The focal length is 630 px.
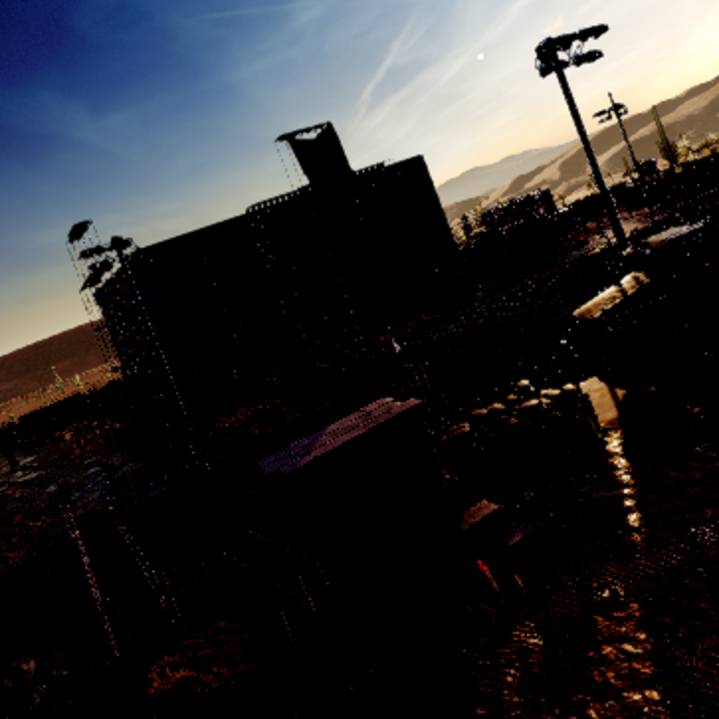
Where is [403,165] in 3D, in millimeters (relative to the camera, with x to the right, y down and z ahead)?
(3132, -15608, 49044)

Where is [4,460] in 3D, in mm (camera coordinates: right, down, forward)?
(-31983, 8733, 54925)

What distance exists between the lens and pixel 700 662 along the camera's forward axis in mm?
10199

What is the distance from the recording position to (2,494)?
39842 mm

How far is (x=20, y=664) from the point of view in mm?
23423

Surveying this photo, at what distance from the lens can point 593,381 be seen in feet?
74.1

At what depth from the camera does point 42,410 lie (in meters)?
61.4

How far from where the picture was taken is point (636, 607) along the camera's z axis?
462 inches

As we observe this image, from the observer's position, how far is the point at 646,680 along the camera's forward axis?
10.3 metres

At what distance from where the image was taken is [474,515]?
14838 mm

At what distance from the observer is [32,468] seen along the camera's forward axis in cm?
4580

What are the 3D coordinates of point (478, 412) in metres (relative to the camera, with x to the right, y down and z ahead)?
(3.25, 1.35, 19.25)
